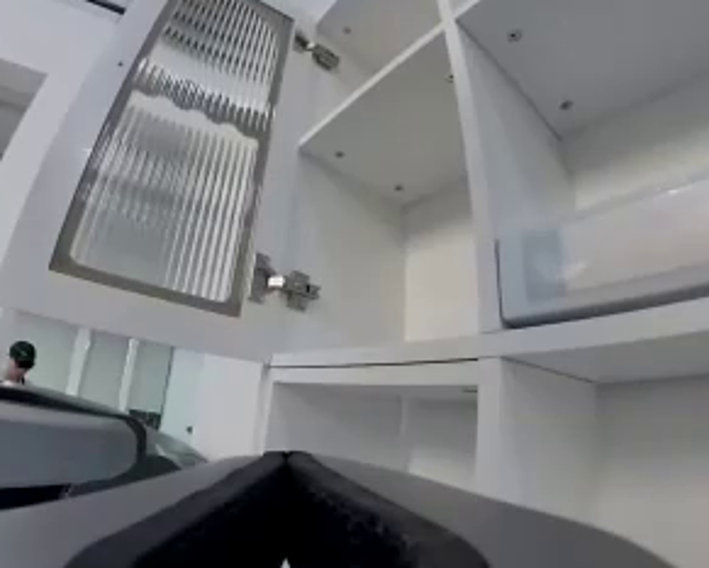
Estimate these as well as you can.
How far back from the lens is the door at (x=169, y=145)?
Approx. 38.9 cm

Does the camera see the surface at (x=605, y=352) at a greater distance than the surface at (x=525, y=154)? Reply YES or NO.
NO

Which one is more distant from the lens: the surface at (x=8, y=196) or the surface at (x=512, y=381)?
The surface at (x=8, y=196)

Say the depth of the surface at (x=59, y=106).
Approx. 111.7 cm

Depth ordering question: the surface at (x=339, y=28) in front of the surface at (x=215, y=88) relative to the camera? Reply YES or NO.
NO

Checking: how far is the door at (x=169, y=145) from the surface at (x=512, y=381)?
Approx. 42.7 cm

